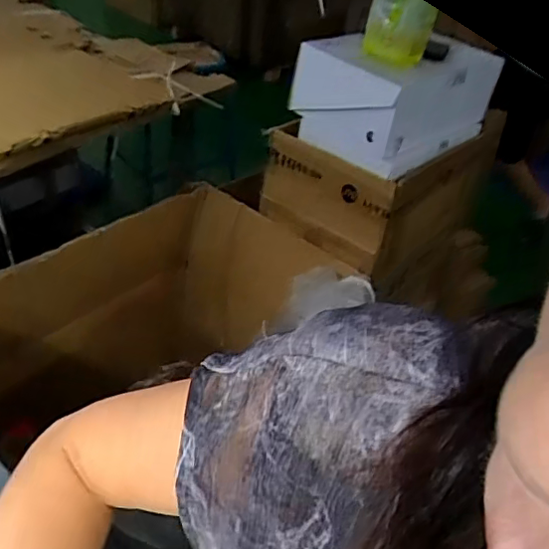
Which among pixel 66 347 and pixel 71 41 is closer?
pixel 66 347

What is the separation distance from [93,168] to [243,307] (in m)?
1.142

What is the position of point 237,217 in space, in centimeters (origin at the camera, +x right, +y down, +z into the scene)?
(-8.6, -13.2, 130.4)

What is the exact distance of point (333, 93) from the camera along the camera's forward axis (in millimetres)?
985

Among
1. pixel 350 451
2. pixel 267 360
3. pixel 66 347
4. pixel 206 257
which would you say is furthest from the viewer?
pixel 206 257

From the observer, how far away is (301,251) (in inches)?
57.77

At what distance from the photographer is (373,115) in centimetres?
95.4

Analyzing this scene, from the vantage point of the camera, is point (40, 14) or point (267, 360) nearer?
point (267, 360)

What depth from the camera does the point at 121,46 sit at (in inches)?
57.27

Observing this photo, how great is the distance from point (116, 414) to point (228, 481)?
0.108m

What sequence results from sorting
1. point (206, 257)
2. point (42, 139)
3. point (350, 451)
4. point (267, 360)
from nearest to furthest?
1. point (350, 451)
2. point (267, 360)
3. point (42, 139)
4. point (206, 257)

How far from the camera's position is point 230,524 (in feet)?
0.863

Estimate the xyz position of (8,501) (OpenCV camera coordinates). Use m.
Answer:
(-0.144, 0.123, 0.307)

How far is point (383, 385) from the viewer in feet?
0.698

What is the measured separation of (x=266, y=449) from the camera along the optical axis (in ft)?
0.783

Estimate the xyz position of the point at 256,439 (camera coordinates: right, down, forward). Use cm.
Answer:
(-0.8, 7.1, 24.3)

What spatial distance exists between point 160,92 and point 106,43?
196 millimetres

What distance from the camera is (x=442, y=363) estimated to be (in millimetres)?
207

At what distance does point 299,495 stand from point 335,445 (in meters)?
0.030

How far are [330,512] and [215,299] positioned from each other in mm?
1278

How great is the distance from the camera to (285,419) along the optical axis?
0.232m

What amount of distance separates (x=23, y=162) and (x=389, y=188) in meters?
0.643

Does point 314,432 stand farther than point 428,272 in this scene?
No
